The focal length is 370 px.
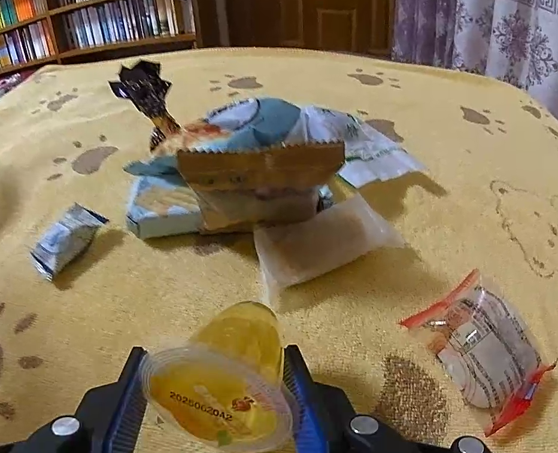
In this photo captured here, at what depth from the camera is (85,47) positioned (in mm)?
1561

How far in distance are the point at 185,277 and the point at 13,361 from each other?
0.100 meters

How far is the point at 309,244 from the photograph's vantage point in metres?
0.176

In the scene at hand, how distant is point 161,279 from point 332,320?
8.8cm

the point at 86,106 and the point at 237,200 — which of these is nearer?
the point at 237,200

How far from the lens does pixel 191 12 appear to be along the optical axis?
1397mm

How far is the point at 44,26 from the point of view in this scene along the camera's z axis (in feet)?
4.864

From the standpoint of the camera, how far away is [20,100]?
38.6 cm

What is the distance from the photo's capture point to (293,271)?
0.169m

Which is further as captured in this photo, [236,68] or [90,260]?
[236,68]

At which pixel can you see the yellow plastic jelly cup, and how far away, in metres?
(224, 381), 0.086 metres

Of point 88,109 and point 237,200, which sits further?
point 88,109

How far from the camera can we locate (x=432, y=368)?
0.145 m

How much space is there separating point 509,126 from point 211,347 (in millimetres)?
409

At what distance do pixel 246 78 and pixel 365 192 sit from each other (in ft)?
0.786

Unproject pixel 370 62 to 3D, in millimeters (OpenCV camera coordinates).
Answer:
(134, -228, 470)

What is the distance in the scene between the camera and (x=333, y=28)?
1.535 m

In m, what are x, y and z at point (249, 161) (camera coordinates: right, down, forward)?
(-0.011, -0.025, 0.139)
